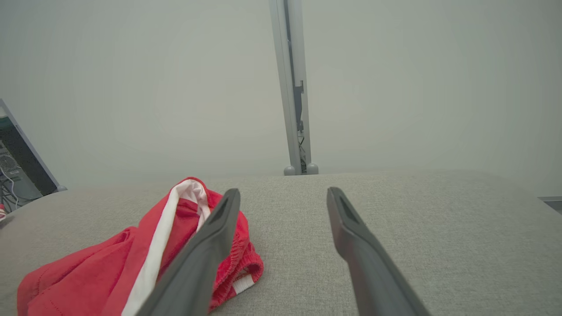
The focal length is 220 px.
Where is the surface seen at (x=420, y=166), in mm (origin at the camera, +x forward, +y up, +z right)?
(685, 29, 448)

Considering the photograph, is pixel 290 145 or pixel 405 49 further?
pixel 290 145

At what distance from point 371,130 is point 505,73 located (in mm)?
359

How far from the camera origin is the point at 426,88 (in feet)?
1.898

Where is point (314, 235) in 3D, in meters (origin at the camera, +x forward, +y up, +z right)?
(0.275, -0.077, 0.043)

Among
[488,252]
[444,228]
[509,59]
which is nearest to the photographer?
[488,252]

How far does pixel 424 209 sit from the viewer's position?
0.299 meters

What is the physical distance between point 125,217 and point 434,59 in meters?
0.781

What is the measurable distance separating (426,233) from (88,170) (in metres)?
1.088

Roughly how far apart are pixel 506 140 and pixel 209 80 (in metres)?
0.896

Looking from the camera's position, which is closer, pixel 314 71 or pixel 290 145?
pixel 314 71

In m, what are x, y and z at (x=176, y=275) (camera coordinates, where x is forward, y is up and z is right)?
(0.061, -0.029, -0.030)

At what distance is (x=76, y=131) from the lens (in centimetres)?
74.8

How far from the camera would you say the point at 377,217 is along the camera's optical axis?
0.292 meters

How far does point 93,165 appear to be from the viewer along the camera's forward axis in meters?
0.808

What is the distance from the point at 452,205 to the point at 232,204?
338mm

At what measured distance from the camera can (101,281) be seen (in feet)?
0.598

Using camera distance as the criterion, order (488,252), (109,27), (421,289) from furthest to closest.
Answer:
(109,27) > (488,252) > (421,289)

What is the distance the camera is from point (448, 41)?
0.522 metres

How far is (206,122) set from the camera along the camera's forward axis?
2.267ft

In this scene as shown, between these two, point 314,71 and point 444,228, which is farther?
point 314,71

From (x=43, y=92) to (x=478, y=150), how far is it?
1414mm

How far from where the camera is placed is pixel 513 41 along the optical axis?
0.497 meters
